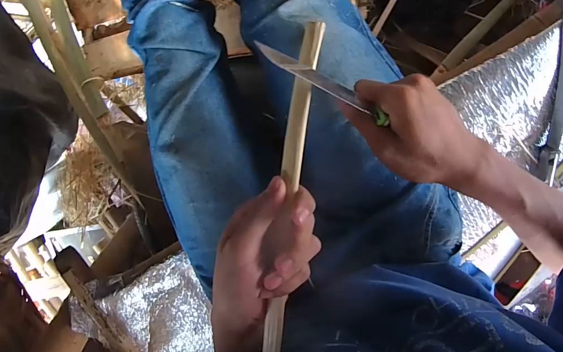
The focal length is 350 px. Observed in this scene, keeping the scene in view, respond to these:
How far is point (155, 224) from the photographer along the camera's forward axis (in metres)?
0.684

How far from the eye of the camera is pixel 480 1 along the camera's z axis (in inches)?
28.26

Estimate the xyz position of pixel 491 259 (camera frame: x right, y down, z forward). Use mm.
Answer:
(335, 155, 490)

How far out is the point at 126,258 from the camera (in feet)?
2.799

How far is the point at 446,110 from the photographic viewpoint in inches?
9.50

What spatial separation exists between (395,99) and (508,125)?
1.054 feet

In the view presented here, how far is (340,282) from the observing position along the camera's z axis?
30.4 centimetres

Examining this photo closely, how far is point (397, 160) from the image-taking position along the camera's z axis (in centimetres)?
24.6

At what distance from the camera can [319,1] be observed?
34.3 cm

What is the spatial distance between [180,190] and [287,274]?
0.174m

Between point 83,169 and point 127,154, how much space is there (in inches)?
13.25

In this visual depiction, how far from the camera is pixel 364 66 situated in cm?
34.1

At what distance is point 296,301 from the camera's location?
320 mm

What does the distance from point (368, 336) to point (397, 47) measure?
2.457 ft

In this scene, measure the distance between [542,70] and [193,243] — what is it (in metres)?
0.547

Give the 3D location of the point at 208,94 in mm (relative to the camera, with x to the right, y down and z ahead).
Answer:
(-81, -85, 365)

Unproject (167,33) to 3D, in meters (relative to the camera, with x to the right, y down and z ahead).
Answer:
(-0.134, -0.151, 0.352)
